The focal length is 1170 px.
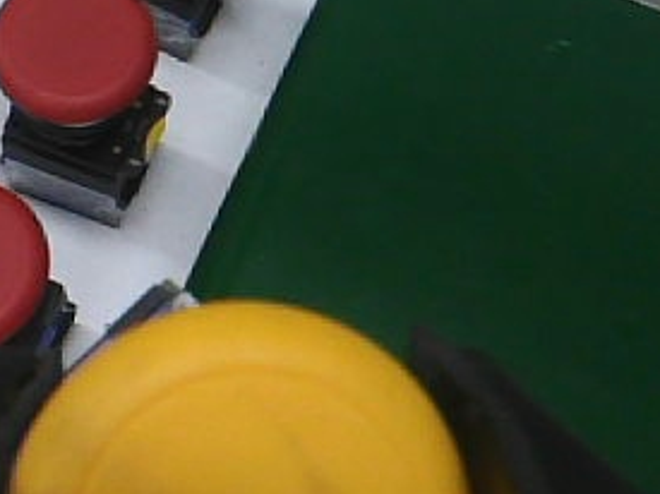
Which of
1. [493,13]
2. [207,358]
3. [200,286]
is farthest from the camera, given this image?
[493,13]

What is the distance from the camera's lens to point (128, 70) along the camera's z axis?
25.7 cm

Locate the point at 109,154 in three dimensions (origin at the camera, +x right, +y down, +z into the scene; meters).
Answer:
(-0.055, -0.023, 0.291)

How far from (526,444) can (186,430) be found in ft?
0.09

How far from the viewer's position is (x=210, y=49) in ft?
1.13

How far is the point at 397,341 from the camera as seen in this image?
0.829 feet

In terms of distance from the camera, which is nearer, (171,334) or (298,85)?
(171,334)

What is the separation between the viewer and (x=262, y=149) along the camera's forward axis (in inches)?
10.44

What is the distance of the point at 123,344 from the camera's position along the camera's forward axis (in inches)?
3.97

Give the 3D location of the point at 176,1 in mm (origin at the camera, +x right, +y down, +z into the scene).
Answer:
(-42, -67, 314)

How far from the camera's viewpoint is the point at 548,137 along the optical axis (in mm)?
274

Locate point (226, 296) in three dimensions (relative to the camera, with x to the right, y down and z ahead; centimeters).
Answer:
(-2.2, 1.1, 25.1)

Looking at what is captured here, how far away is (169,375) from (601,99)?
0.664 ft

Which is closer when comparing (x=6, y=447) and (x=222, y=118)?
(x=6, y=447)

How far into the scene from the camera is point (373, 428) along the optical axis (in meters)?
0.10

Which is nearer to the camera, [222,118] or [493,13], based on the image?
[493,13]

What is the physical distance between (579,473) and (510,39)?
0.20 m

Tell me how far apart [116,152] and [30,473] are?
7.93 inches

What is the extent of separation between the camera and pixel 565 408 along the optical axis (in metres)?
0.25

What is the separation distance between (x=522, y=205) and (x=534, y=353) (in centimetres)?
3.4

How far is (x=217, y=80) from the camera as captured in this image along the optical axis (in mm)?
342

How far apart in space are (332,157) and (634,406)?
0.270 ft

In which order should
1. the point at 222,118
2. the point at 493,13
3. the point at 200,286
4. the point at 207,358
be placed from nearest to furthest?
the point at 207,358, the point at 200,286, the point at 493,13, the point at 222,118
